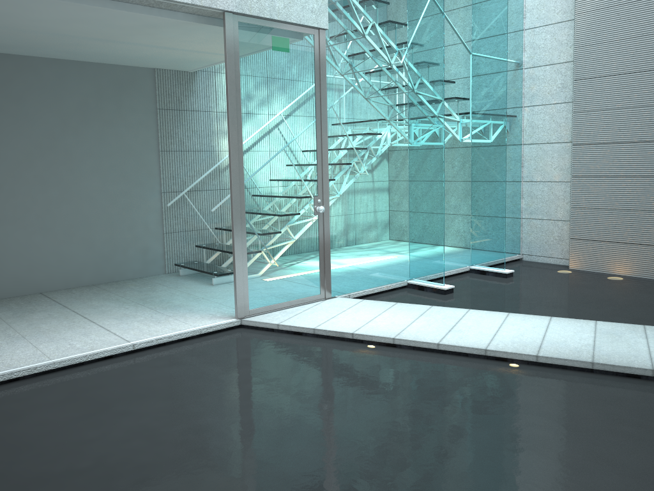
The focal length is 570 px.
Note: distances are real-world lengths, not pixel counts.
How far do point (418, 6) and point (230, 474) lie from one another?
3.99m

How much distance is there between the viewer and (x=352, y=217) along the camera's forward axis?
456cm

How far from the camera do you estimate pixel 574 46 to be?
18.6 ft

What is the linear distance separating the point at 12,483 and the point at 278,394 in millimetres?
1153

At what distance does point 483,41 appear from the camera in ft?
17.6

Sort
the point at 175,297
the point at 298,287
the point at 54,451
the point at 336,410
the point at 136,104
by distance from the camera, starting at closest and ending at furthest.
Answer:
the point at 54,451 → the point at 336,410 → the point at 298,287 → the point at 175,297 → the point at 136,104

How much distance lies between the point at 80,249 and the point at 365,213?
2591 mm

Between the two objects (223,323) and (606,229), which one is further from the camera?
(606,229)

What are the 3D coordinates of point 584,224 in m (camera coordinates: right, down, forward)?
(2.53, -0.01, 5.57)

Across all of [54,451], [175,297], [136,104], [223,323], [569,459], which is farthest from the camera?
[136,104]

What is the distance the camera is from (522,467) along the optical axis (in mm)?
2043

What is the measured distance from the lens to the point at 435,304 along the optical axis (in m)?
4.41

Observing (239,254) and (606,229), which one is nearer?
(239,254)

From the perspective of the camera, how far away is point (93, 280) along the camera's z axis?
204 inches

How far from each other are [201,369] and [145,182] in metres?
2.84

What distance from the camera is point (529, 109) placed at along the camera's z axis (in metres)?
6.08

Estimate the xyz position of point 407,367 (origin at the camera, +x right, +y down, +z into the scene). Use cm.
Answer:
(43, 77, 306)

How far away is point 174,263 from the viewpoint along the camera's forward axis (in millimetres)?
5699

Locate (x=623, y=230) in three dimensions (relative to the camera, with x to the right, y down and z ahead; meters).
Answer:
(2.77, 0.04, 5.30)

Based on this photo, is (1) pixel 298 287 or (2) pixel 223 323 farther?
(1) pixel 298 287

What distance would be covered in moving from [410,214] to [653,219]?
7.22 feet

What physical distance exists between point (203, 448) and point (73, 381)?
113 cm

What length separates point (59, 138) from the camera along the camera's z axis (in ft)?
16.1
